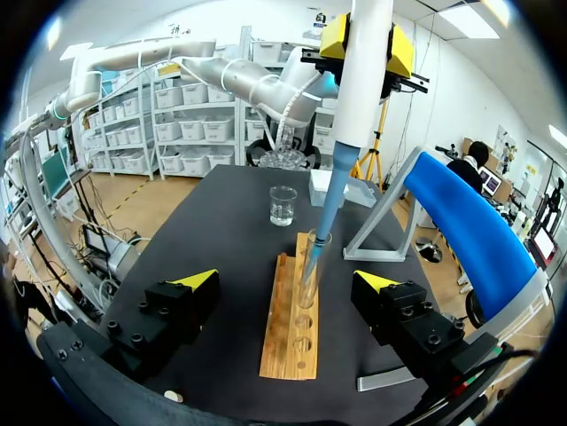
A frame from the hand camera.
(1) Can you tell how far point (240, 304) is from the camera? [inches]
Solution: 11 in
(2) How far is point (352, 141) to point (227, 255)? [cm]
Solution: 36 cm
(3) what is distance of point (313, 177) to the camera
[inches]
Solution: 23 in
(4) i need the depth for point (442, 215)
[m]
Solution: 0.18 m
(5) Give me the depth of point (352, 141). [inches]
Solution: 4 in
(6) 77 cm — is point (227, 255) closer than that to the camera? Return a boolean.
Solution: true
